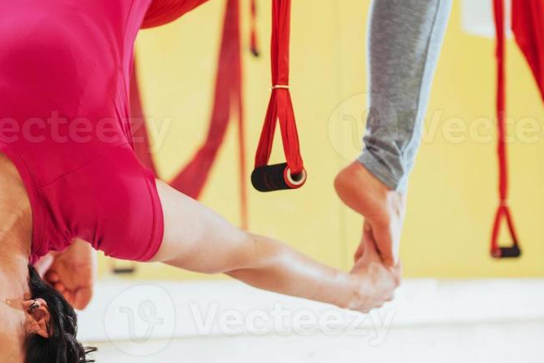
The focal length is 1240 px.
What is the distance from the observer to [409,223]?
17.9 ft

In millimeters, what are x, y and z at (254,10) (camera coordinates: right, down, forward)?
(-51, -490, 3542)

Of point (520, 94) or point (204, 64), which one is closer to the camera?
point (204, 64)

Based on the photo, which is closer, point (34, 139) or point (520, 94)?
point (34, 139)

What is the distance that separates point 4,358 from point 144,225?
0.23m

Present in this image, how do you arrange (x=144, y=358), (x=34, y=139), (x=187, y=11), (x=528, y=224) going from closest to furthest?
1. (x=34, y=139)
2. (x=187, y=11)
3. (x=144, y=358)
4. (x=528, y=224)

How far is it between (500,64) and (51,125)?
1418mm

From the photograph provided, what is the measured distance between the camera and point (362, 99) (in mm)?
5139

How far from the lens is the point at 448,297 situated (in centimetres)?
447

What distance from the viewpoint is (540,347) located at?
16.9ft

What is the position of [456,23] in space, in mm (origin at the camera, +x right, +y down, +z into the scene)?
(873, -750, 5939)

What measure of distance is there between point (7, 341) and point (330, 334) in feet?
8.20

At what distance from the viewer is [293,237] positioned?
482 centimetres

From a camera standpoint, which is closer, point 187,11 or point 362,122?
point 187,11

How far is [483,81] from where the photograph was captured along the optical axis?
5973 millimetres

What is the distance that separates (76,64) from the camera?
1.44 metres

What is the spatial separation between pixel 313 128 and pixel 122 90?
354 cm

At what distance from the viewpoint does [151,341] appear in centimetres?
318

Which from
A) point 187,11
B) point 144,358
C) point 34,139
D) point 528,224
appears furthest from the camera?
point 528,224

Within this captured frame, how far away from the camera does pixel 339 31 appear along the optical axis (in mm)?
5064

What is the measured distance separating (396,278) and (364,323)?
78.0 inches

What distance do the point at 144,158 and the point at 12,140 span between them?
2.38 m

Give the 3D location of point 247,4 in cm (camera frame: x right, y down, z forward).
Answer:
(-10, -74, 514)
